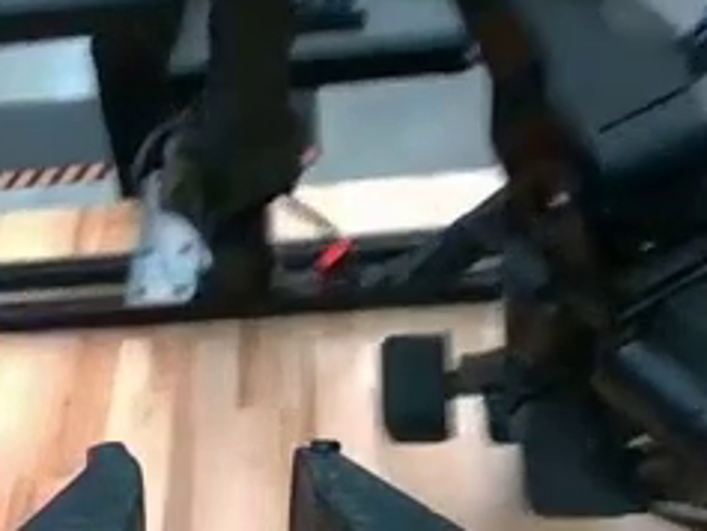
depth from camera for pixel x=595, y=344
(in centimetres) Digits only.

43.6

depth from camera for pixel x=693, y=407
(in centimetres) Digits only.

39.9

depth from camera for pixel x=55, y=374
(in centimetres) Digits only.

68.2

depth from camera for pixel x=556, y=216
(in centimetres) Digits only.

40.2

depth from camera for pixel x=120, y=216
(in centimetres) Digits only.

84.5

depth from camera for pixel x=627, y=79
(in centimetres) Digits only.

40.0

